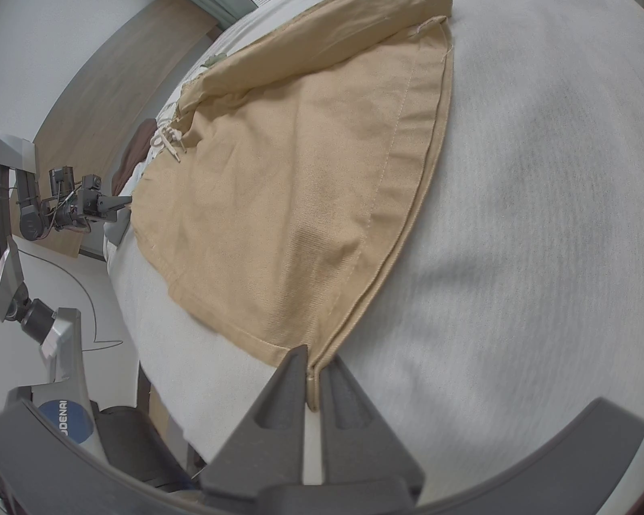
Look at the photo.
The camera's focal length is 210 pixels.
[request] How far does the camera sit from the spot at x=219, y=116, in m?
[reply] 0.204
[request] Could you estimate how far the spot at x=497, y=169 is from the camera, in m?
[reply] 0.067
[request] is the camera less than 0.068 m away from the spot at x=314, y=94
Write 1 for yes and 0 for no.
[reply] 0
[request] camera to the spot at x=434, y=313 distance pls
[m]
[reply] 0.073
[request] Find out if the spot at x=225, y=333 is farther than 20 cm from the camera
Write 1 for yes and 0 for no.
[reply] 0
